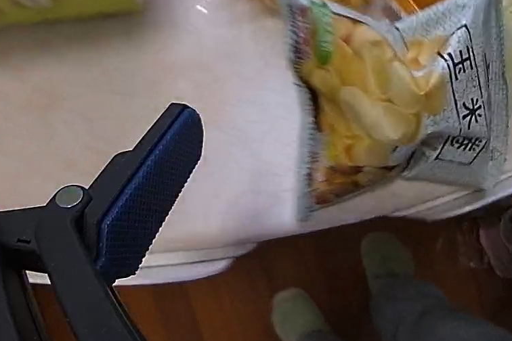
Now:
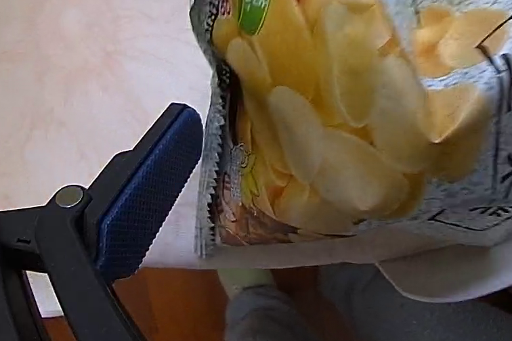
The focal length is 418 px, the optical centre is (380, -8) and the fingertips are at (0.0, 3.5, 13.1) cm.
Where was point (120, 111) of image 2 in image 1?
[232, 140]
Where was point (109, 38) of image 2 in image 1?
[215, 95]
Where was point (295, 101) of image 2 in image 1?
[353, 92]
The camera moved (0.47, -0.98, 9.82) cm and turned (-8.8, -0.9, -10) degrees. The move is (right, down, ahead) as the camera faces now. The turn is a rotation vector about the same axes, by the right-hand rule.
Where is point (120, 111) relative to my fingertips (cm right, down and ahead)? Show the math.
Match in image 1: (232, 140)
Lens distortion: too large to triangulate
Depth ~ 12.9 cm
Right of the camera ~ -9.6 cm
Down from the camera ~ 4.4 cm
Offset = (right, down, depth) - fingertips = (-9.6, 4.4, 12.9) - (0.0, 3.5, 13.1) = (-9.6, 0.9, -0.2) cm
Between the fingers? no
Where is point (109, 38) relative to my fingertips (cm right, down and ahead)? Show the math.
Match in image 1: (215, 95)
Lens distortion: too large to triangulate
Depth ~ 13.4 cm
Right of the camera ~ -10.3 cm
Down from the camera ~ 1.8 cm
Offset = (right, down, depth) - fingertips = (-10.3, 1.8, 13.4) - (0.0, 3.5, 13.1) = (-10.3, -1.7, 0.3) cm
Between the fingers? no
